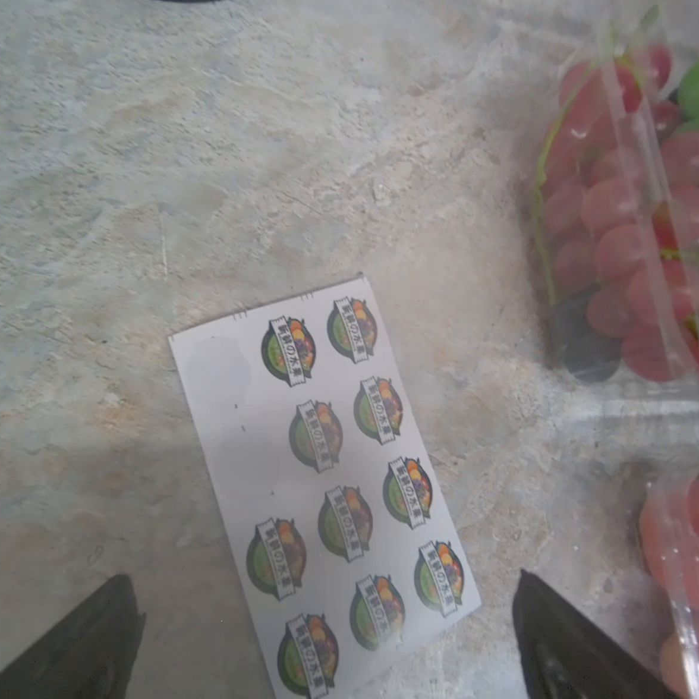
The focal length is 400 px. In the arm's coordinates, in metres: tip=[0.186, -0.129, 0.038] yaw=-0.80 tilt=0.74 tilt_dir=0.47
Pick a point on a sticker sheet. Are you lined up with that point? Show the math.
Sticker sheet: pixel (357, 581)
Where the gripper would land if lowered vertically: (300, 555)
Gap right in the picture ~ 0.019 m
Gap up in the picture ~ -0.008 m
Picture right, in the arm's axes = (cos(yaw), sin(yaw)) = (cos(-0.80), sin(-0.80)) = (0.697, -0.717)
Picture up, in the arm's axes = (-sin(yaw), cos(yaw)) = (0.717, 0.697)
Move = gap right * picture right + gap up * picture up = 0.019 * (0.697, -0.717) + (-0.008) * (0.717, 0.697) = (0.008, -0.019) m
Target = tip + move = (0.186, -0.129) + (0.008, -0.019) = (0.194, -0.148) m
Distance to move = sqrt(0.008**2 + (-0.019)**2) = 0.021 m
Lined up (within 0.02 m)? 0.021 >= 0.02, so no
